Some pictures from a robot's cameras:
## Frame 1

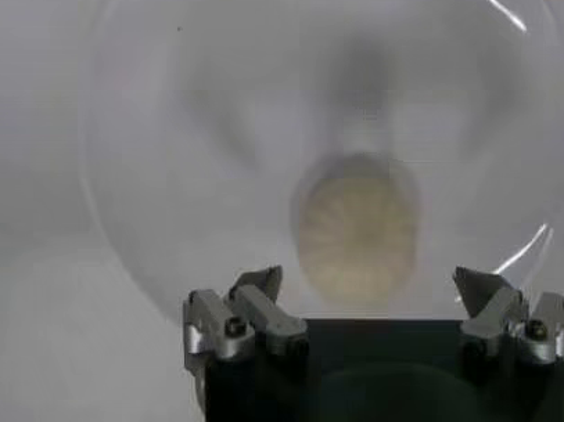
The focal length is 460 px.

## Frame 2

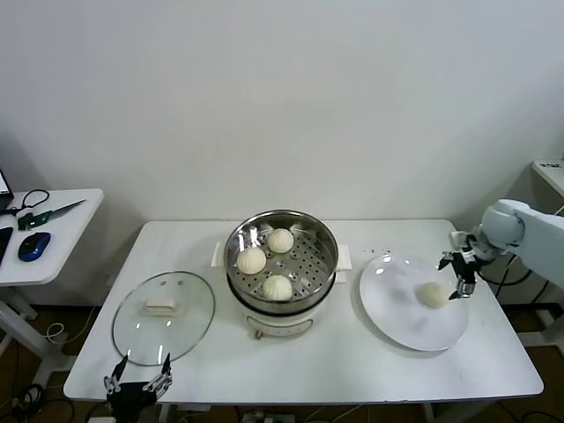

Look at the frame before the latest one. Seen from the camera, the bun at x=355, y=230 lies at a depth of 30.3 cm.
